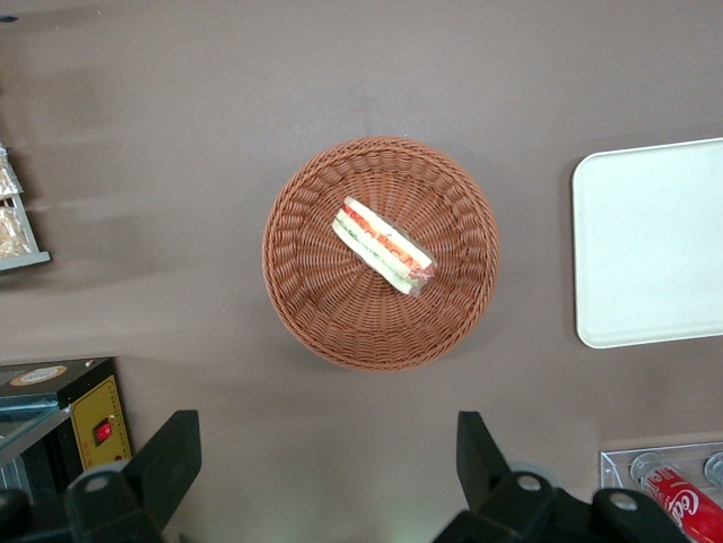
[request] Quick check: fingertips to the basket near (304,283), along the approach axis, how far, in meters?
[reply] roughly 0.426 meters
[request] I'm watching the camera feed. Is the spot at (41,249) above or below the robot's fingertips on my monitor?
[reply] above
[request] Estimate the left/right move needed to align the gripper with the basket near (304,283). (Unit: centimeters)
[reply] left 6.6 centimeters
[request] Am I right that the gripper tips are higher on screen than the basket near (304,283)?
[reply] no
